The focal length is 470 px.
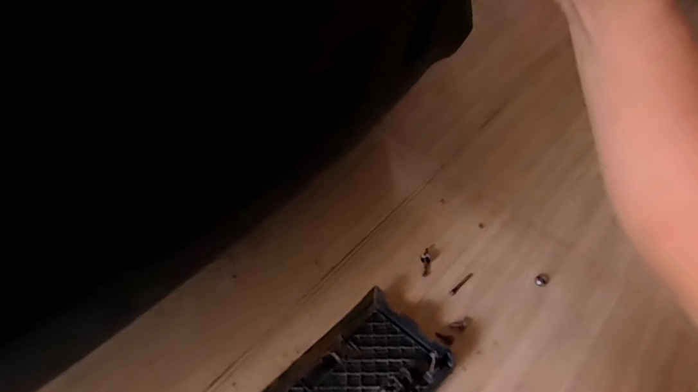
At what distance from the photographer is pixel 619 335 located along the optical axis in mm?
688

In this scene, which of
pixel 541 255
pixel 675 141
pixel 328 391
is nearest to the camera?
pixel 675 141

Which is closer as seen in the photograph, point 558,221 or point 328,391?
point 328,391

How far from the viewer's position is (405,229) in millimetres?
843

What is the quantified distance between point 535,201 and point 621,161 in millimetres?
625

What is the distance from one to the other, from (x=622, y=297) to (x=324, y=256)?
0.464 metres

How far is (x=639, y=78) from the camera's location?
0.276m

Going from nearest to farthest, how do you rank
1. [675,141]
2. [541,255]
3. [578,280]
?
[675,141], [578,280], [541,255]

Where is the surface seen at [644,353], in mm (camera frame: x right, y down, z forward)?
(422, 225, 663)

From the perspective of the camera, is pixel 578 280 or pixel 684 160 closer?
pixel 684 160

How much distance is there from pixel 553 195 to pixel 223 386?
658 millimetres

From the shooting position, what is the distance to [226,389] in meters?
0.645

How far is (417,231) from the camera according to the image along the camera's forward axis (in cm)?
84.0

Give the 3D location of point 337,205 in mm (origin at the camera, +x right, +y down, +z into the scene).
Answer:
(-21, 17, 840)

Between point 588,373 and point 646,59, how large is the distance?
565 mm

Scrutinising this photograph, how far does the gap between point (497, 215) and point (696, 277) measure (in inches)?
23.64

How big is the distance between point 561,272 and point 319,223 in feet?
1.377

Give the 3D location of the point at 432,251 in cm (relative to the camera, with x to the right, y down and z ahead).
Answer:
(14.4, 9.6, 80.6)

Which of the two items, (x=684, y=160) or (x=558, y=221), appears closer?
(x=684, y=160)

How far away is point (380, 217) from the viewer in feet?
2.838

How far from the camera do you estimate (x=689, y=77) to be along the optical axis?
0.262 metres

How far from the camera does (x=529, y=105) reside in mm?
974

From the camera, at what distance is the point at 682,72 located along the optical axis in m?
0.263
